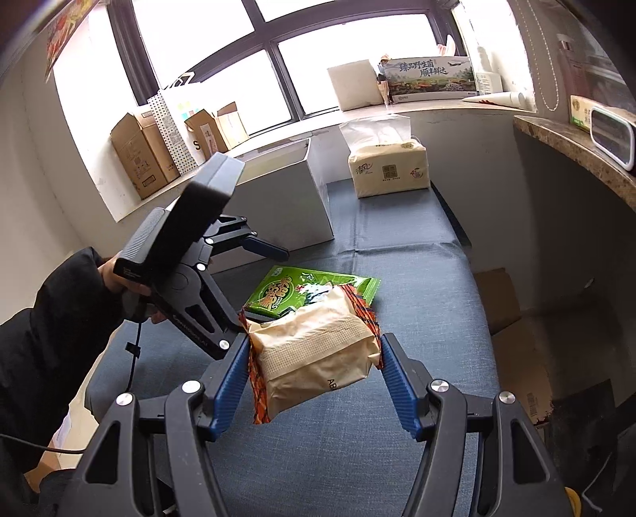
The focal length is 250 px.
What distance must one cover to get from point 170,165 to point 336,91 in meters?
0.718

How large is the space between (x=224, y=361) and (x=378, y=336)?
7.4 cm

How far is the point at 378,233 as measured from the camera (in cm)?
32.0

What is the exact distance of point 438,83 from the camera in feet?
1.681

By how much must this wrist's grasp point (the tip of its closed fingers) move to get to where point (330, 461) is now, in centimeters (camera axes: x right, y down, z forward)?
(1.1, 9.5, 0.6)

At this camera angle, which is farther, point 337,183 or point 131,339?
point 337,183

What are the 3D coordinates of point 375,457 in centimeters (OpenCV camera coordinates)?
(4.2, 12.4, 12.9)

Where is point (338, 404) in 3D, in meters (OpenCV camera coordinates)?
(0.019, 0.099, 0.169)

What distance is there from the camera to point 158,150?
0.757 m

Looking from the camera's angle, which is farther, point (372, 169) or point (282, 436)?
point (372, 169)

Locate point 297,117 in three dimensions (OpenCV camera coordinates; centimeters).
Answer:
(-7.0, -69.3, 90.9)

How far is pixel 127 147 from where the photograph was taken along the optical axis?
718mm

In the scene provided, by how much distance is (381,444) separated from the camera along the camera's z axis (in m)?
0.135

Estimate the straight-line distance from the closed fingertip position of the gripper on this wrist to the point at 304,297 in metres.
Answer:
0.120

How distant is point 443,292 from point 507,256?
1.806ft

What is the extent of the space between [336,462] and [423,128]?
557 millimetres

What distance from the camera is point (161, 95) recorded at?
24.43 inches

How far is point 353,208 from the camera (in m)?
0.397

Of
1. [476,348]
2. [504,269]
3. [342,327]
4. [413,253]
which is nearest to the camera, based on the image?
[342,327]

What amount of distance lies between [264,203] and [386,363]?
0.262 meters

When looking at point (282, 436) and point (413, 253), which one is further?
point (413, 253)

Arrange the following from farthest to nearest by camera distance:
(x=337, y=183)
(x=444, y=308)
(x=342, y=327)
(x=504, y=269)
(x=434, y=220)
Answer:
1. (x=504, y=269)
2. (x=337, y=183)
3. (x=434, y=220)
4. (x=444, y=308)
5. (x=342, y=327)

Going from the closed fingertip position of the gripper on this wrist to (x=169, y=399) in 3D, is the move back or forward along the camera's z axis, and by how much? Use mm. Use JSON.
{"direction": "back", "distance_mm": 65}

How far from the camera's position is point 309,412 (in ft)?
0.563

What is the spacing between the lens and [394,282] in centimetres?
24.5

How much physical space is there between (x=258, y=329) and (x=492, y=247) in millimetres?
680

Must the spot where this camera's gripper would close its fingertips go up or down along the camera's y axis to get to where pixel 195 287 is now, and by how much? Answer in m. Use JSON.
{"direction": "up", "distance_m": 0.027}
